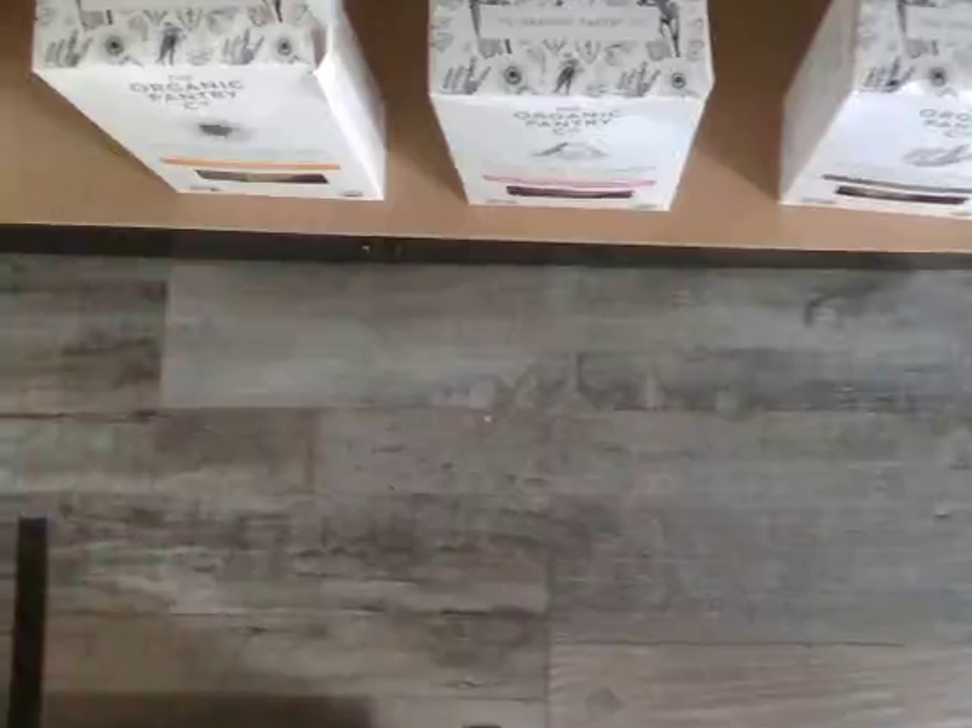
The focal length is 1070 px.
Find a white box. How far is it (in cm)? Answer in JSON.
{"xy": [570, 65], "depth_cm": 46.1}
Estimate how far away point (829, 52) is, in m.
0.510
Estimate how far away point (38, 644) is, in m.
0.659
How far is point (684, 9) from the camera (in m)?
0.461
